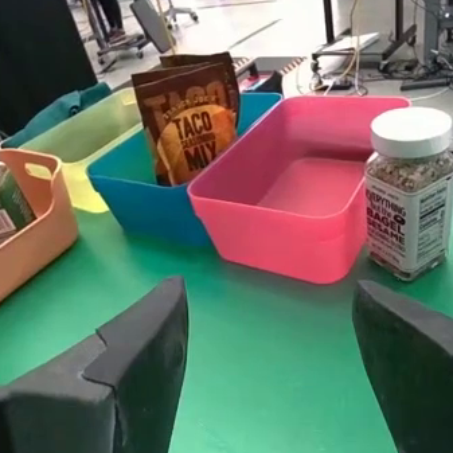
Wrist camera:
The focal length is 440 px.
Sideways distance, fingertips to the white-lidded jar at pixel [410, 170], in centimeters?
Right by 9.2 centimetres.

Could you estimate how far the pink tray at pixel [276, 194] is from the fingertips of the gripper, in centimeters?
Around 31.8 centimetres.

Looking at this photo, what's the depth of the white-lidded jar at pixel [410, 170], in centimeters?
Around 25.8 centimetres.

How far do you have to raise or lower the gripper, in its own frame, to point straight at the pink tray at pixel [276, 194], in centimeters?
Down by 6.9 centimetres.

